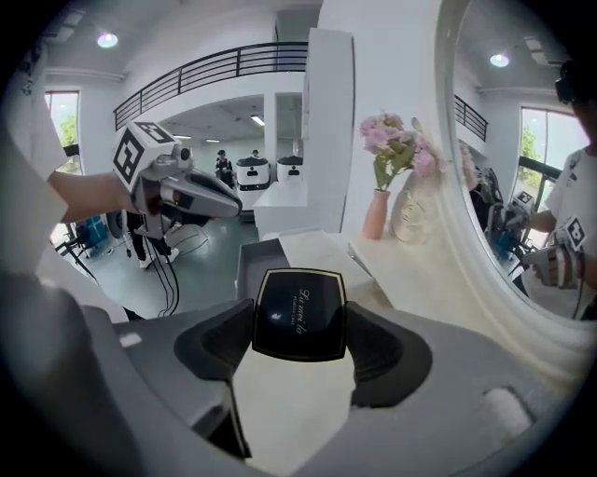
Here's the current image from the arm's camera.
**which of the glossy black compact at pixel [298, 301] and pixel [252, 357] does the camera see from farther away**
Pixel [252, 357].

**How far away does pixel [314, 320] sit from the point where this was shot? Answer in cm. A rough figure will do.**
9cm.

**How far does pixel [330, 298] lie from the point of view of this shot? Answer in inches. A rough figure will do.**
4in.

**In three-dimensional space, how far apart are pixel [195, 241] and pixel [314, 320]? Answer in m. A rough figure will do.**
2.40m.

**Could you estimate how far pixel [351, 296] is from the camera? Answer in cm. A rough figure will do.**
25cm.

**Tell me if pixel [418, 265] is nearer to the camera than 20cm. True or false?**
False.

